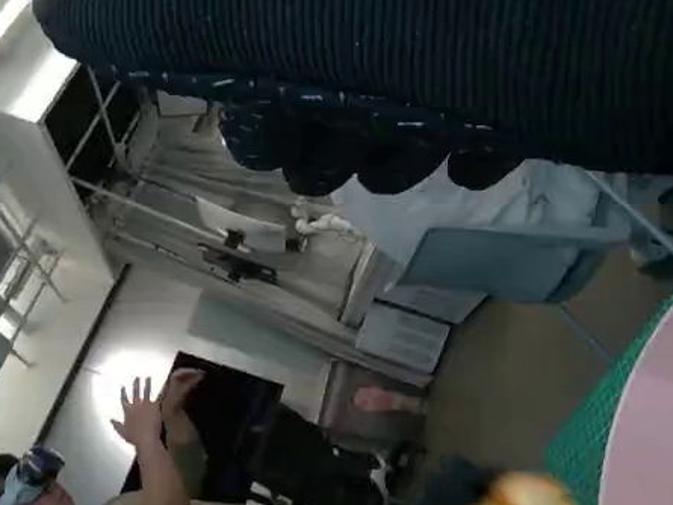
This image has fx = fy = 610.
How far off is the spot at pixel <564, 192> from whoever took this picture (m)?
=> 1.315
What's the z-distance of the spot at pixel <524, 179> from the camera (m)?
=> 1.319
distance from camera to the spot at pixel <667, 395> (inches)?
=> 11.9
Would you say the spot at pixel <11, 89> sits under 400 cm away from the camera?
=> Yes
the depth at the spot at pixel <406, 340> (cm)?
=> 436.2
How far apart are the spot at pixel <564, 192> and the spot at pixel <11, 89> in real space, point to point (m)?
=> 2.726
